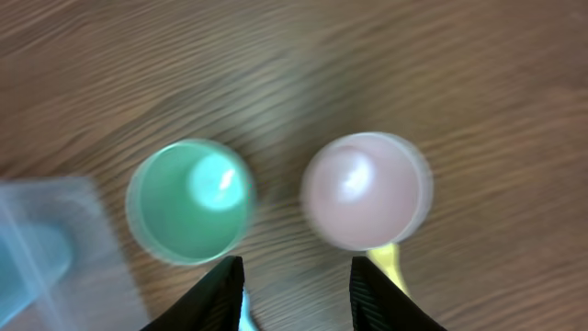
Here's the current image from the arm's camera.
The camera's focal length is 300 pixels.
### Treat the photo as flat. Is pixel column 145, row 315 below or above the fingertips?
Below.

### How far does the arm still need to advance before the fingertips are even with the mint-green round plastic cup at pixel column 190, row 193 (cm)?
About 15.5 centimetres.

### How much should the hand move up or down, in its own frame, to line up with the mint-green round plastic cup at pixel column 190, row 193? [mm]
61 millimetres down.

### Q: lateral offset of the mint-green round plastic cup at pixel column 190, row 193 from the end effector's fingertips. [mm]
89 millimetres to the left.

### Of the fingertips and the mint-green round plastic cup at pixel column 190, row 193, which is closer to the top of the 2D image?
The mint-green round plastic cup at pixel column 190, row 193.

